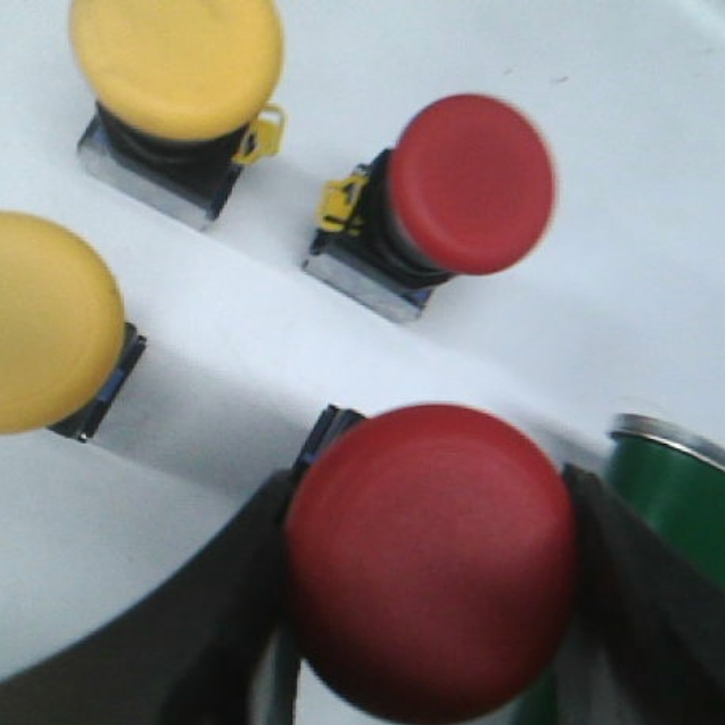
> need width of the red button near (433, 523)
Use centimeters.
3.4 centimeters
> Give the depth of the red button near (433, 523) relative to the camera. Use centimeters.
9.7 centimeters
